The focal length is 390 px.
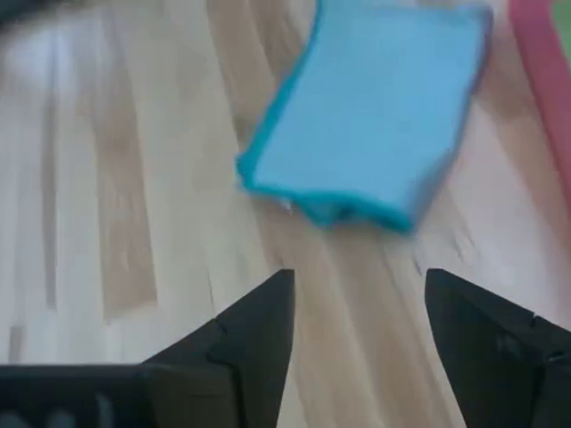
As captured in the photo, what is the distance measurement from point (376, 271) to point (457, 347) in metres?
0.159

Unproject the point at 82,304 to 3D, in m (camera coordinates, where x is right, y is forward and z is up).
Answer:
(-0.155, 0.313, -0.070)

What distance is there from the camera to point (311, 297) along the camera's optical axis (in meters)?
0.250

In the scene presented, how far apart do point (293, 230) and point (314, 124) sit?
76 mm

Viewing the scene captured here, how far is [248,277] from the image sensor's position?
0.271 metres

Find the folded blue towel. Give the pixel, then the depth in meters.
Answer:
(371, 113), 0.264 meters

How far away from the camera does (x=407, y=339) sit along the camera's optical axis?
22.1 centimetres

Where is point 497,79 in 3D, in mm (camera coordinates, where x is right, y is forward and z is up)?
(149, 257, 95)

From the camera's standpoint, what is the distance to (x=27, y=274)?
34.4cm

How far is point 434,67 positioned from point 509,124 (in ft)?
0.215

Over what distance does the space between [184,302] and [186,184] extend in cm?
9.4

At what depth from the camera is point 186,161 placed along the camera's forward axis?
32.8 cm

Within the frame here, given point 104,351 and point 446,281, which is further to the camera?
point 104,351

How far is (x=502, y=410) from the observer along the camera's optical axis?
66 mm

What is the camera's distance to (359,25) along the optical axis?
0.965ft

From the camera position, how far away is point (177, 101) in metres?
0.355

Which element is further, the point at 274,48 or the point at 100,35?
the point at 100,35

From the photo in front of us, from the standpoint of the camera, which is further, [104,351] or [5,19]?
[5,19]
